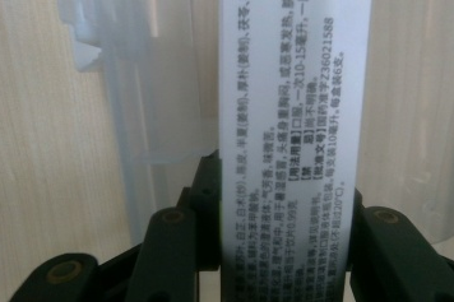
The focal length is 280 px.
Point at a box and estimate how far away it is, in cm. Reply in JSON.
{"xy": [295, 121], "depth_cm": 6.1}
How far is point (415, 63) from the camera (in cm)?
16.6
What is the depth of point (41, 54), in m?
0.163
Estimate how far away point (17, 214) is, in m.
0.192
